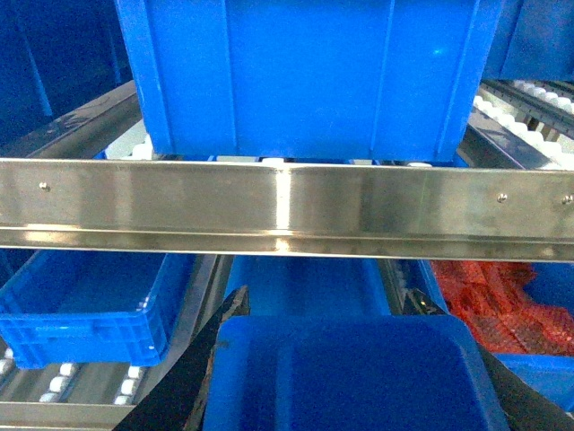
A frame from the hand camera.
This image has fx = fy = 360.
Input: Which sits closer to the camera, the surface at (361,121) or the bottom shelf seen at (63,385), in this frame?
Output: the surface at (361,121)
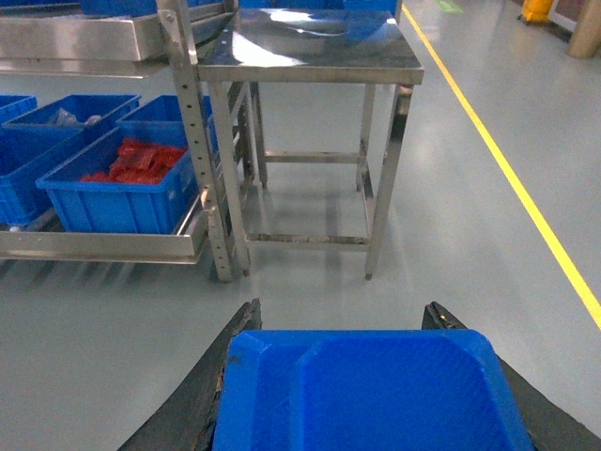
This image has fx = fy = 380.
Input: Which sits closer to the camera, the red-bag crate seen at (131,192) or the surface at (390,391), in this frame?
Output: the surface at (390,391)
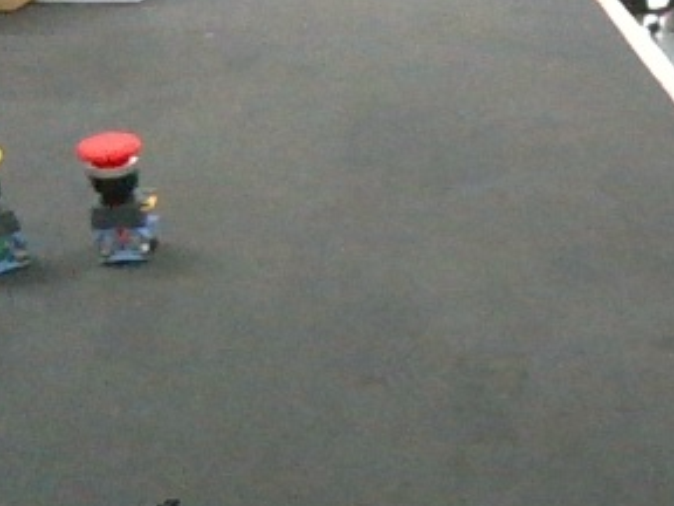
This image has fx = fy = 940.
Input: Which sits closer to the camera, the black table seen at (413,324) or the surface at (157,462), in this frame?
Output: the surface at (157,462)
